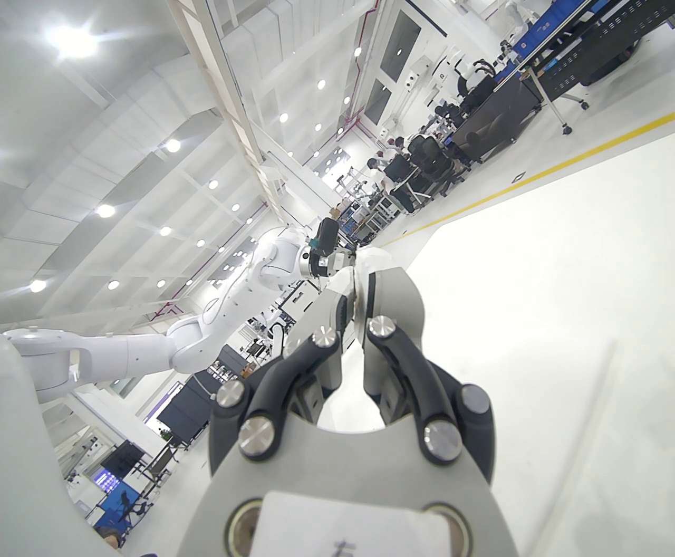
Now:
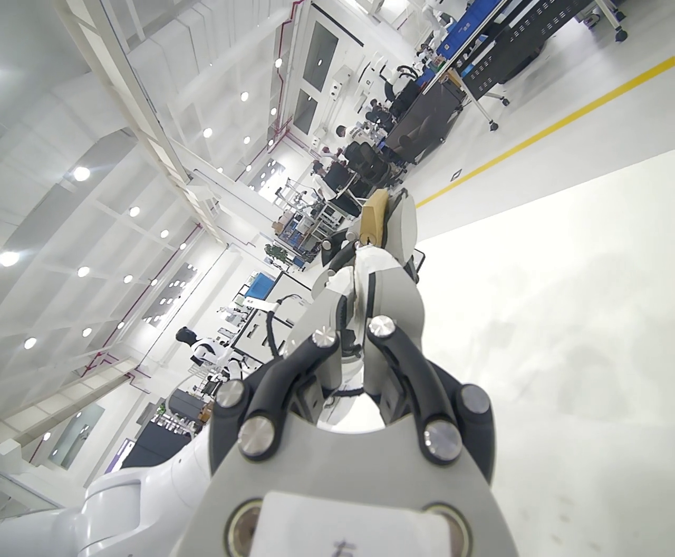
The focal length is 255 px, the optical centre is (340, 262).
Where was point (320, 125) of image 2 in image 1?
[391, 116]
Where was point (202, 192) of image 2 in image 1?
[272, 173]
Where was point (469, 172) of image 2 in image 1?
[532, 175]
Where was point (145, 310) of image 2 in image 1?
[211, 273]
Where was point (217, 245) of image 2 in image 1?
[278, 223]
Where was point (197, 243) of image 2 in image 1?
[261, 220]
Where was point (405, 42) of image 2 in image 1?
[493, 33]
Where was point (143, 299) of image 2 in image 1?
[210, 263]
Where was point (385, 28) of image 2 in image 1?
[472, 18]
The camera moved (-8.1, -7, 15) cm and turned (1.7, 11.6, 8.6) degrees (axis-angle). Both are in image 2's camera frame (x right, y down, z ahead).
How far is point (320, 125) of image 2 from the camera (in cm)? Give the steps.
Match in image 1: (391, 116)
Lens distortion: small
With the camera's turn undone = (391, 116) rotated by (-1.7, -11.6, -8.6) degrees = (317, 125)
Parallax in x = 317 - 320 = -3 px, too small to triangulate
Depth by eye ≈ 612.1 cm
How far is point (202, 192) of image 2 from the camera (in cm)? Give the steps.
Match in image 1: (272, 173)
Lens distortion: small
With the camera's turn undone = (272, 173) rotated by (-1.7, -11.6, -8.6) degrees = (200, 190)
Parallax in x = 200 - 202 = -2 px, too small to triangulate
Depth by eye ≈ 482.6 cm
